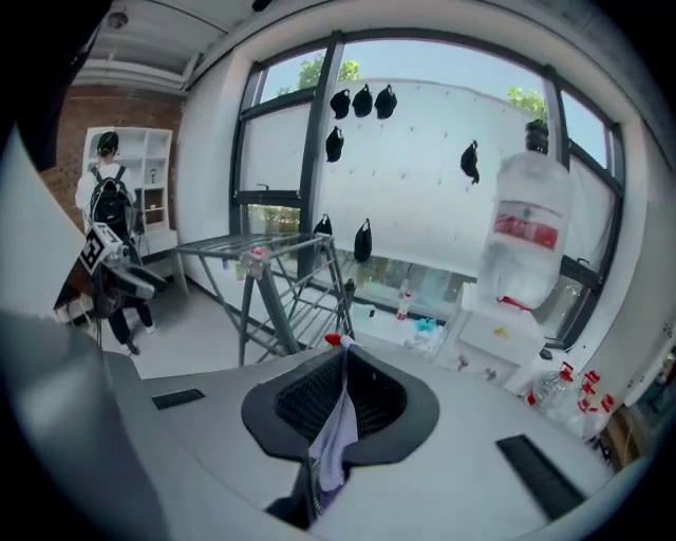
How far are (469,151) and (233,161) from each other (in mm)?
1906

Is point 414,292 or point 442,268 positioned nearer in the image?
point 442,268

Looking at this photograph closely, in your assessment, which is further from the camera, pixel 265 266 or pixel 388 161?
pixel 388 161

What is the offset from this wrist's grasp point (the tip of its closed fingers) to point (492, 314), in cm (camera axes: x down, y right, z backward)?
(7.5, 42.5, -24.8)

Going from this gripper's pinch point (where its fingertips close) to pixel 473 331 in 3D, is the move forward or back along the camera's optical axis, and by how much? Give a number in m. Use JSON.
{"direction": "forward", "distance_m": 0.275}

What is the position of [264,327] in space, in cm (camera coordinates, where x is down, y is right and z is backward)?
(48.0, -69.0, -121.1)

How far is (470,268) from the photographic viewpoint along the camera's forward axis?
2.987 ft

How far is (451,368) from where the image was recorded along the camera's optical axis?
18.08 inches

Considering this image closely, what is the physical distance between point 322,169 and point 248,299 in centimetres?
101.2

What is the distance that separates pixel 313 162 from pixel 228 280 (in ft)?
3.920

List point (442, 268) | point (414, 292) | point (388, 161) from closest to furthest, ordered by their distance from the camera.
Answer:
1. point (388, 161)
2. point (442, 268)
3. point (414, 292)

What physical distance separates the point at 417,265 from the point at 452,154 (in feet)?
2.461

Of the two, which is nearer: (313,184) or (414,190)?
(414,190)

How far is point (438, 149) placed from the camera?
75.3 centimetres

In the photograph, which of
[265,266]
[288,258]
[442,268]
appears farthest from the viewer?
[288,258]

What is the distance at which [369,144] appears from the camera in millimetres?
878

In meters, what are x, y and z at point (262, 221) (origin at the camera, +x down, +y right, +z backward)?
(-0.456, -0.793, -1.366)

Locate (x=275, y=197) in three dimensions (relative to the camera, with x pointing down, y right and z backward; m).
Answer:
(-0.582, -0.573, -1.150)

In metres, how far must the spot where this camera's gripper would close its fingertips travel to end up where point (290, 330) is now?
0.373

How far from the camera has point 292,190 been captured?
3.551 ft

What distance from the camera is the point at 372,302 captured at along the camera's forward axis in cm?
114.8

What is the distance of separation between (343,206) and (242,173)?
1.105m

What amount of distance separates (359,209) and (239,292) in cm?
117.7

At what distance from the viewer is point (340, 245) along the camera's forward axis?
117.4 centimetres

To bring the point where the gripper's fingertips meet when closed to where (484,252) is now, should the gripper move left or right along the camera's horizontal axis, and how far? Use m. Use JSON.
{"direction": "right", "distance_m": 0.466}

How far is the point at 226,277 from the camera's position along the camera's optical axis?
126.2 cm

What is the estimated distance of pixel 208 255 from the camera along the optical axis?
0.427m
